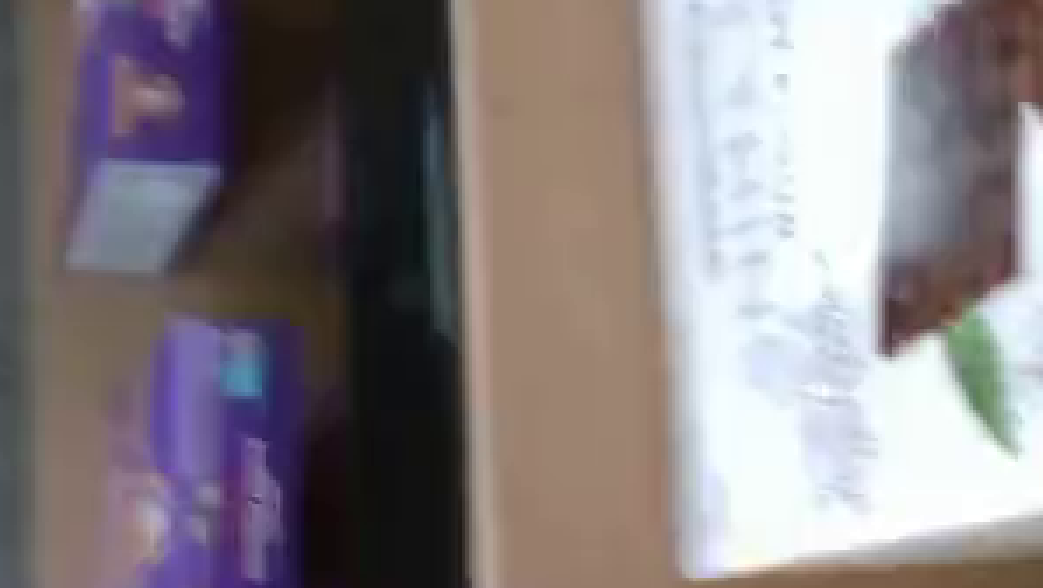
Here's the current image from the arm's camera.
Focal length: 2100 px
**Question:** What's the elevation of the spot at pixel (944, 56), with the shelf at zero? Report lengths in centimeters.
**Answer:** roughly 8.9 centimeters

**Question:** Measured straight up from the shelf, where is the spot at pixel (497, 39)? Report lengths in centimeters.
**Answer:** roughly 0.0 centimeters

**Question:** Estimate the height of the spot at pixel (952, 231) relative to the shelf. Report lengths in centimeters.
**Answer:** roughly 8.7 centimeters

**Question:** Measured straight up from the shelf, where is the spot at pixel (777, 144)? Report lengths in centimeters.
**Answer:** roughly 4.6 centimeters

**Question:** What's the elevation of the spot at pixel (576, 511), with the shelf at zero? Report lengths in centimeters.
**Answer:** roughly 0.0 centimeters

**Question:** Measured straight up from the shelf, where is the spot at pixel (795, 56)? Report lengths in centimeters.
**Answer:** roughly 5.3 centimeters

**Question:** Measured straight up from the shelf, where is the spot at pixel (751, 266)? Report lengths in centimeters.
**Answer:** roughly 3.4 centimeters

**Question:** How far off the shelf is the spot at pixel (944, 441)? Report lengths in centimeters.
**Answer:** roughly 7.8 centimeters

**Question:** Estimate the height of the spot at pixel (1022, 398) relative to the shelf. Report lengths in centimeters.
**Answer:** roughly 9.6 centimeters

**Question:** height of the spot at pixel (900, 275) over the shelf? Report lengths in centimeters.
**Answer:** roughly 7.4 centimeters

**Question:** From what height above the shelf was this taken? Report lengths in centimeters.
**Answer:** roughly 28.3 centimeters

